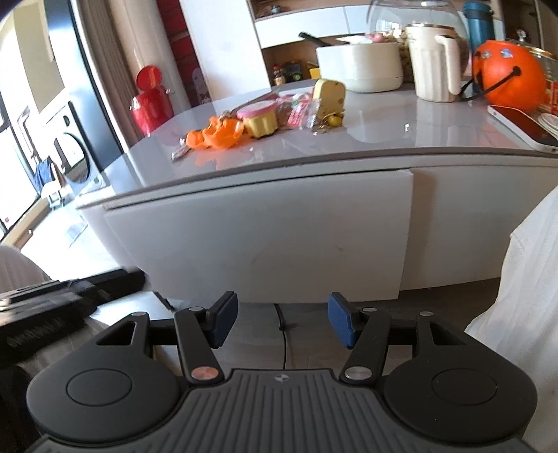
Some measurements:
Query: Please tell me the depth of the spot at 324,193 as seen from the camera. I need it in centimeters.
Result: ~28.0 cm
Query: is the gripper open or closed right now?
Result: it's open, with a wide gap between the two black fingers.
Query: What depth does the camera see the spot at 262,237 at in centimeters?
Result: ~34.1 cm
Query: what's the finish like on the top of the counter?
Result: smooth and shiny, with reflections
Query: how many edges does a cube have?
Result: 12 edges
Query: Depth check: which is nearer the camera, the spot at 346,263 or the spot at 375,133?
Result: the spot at 375,133
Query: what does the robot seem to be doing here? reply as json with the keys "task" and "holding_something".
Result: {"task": "unclear, the empty gripper is facing the side of a counter with items on top", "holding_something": false}
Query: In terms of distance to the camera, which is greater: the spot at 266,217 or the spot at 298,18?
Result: the spot at 298,18
